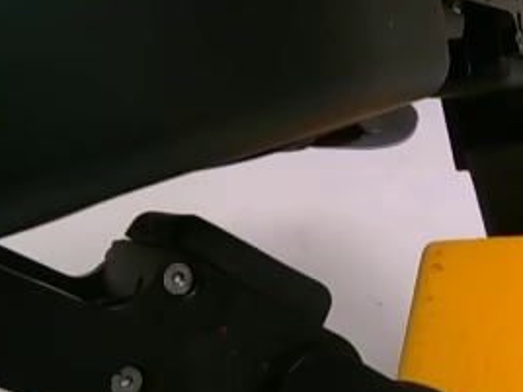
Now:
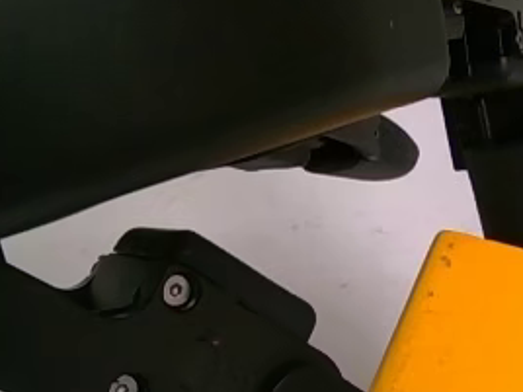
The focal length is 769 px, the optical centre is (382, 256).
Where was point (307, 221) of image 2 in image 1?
out of view
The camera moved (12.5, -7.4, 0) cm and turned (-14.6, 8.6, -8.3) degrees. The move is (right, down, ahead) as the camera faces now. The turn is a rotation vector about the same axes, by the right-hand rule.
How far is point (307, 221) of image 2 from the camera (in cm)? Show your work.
Match in image 1: out of view, so can't triangulate
Depth ≈ 30.6 cm
